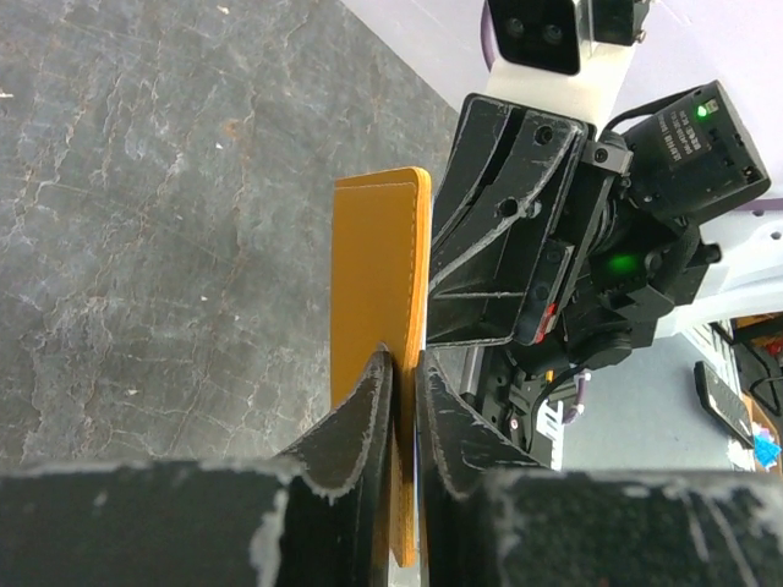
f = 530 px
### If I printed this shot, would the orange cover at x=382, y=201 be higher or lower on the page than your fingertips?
The orange cover at x=382, y=201 is higher in the shot.

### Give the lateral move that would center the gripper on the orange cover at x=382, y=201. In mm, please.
5 mm left, approximately.

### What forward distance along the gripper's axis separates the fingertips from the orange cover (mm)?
Estimated 25 mm.

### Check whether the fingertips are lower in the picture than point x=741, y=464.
No.

